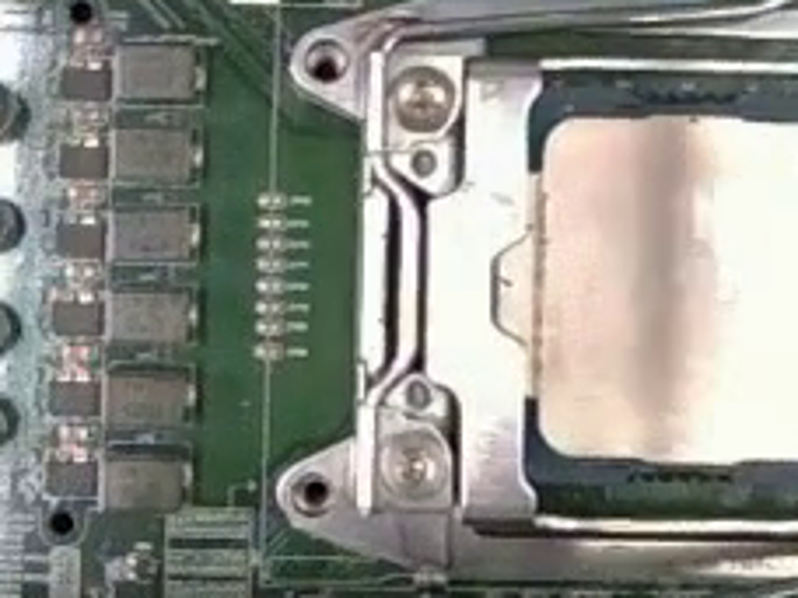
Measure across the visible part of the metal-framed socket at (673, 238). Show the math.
Actual span: about 7.6 cm
Edge pixels: (673, 5), (673, 585)
Span in the image = 585 - 5 = 580 px
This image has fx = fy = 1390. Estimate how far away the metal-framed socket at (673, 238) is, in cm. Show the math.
Distance = focal length * actual span / span in the image = 1390 * 7.6 / 580 = 18.2 cm
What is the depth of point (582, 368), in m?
0.176
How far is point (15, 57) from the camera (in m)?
0.184
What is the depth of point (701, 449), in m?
0.175
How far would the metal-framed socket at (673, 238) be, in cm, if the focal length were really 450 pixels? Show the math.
Distance = focal length * actual span / span in the image = 450 * 7.6 / 580 = 5.9 cm
